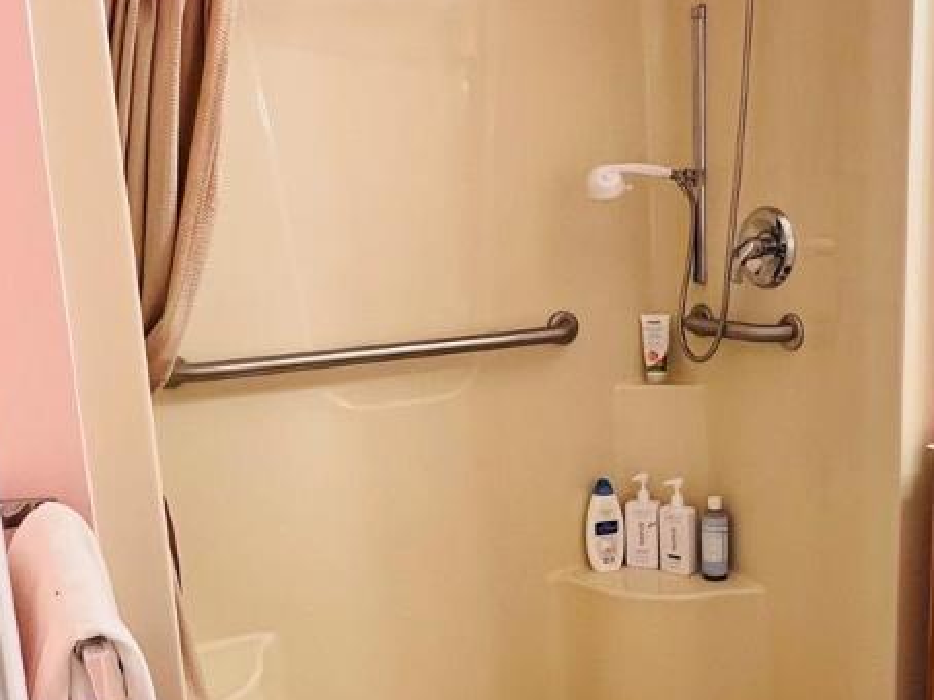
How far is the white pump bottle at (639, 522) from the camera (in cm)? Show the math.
Endpoints: (641, 473), (642, 571)
Actual size ≈ 23.2 cm
Size in pixels = √((642 - 641)² + (571 - 473)²) = 98 px
Focal length ≈ 1060 px
Distance = focal length · actual size / size in pixels = 1060 · 23.2 / 98 = 250.9 cm
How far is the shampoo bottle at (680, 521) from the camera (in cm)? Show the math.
Endpoints: (678, 477), (678, 576)
Actual size ≈ 22.8 cm
Size in pixels = 576 - 477 = 99 px
Distance = focal length · actual size / size in pixels = 1060 · 22.8 / 99 = 244.1 cm
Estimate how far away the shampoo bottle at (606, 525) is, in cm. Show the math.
Endpoints: (604, 477), (604, 574)
Actual size ≈ 22.9 cm
Size in pixels = 574 - 477 = 97 px
Distance = focal length · actual size / size in pixels = 1060 · 22.9 / 97 = 250.2 cm
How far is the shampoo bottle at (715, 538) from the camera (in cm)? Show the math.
Endpoints: (715, 495), (715, 581)
Actual size ≈ 19.5 cm
Size in pixels = 581 - 495 = 86 px
Distance = focal length · actual size / size in pixels = 1060 · 19.5 / 86 = 240.3 cm
